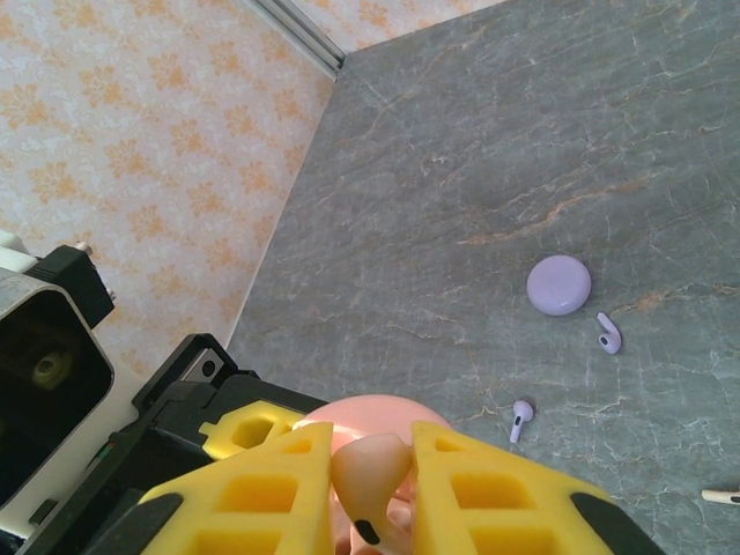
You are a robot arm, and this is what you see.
If the loose pink bud at <723, 495> gets picked up only if it is not farther from the camera than the salmon-pink earbud at <376, 472>, does the loose pink bud at <723, 495> get picked up?
Answer: No.
Using a camera frame where z increases straight out from the lens, is the z value of the loose pink bud at <723, 495> larger than that of the salmon-pink earbud at <376, 472>?
Answer: Yes.
From which side of the photo should a sideways-moving cover start so that the salmon-pink earbud at <376, 472> stays visible longer than the loose pink bud at <723, 495>, right or left?
Answer: Right.
After a horizontal flip of the picture, would the loose pink bud at <723, 495> sit further to the left or right than the salmon-pink earbud at <376, 472>?
Answer: Left.
